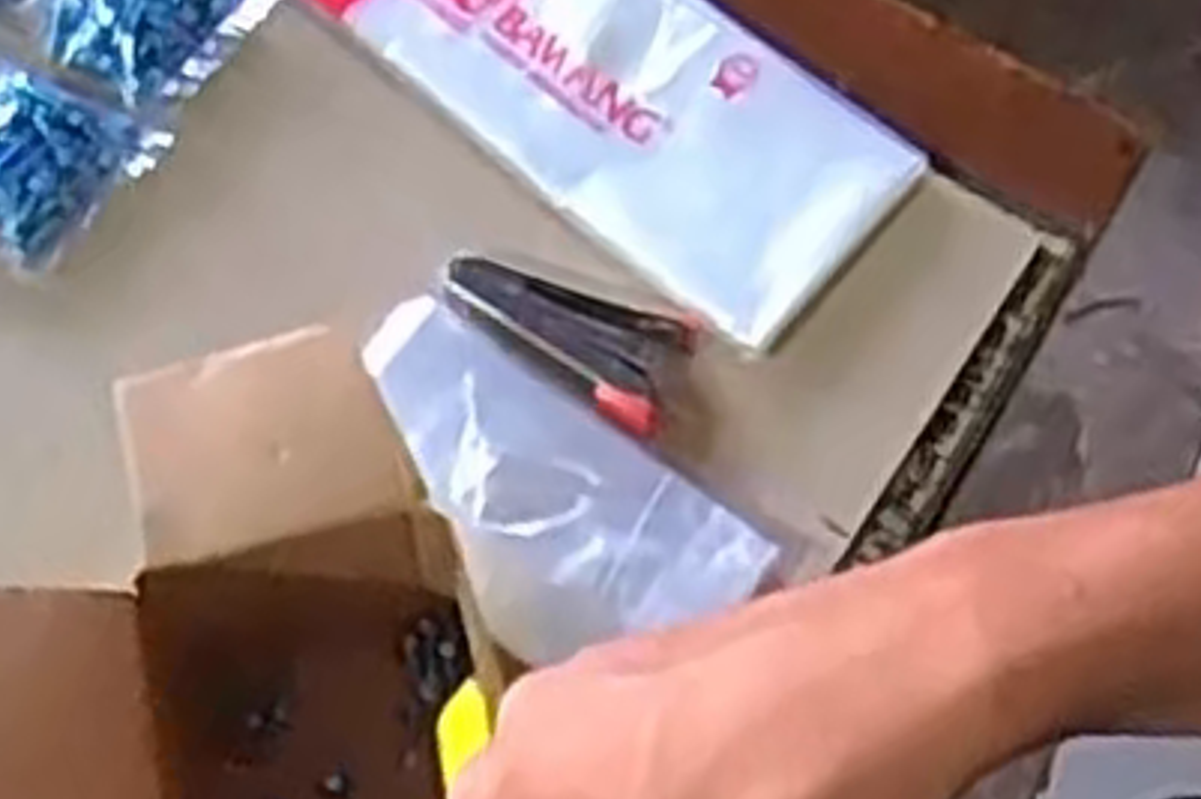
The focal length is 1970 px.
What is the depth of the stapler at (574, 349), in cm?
70.3
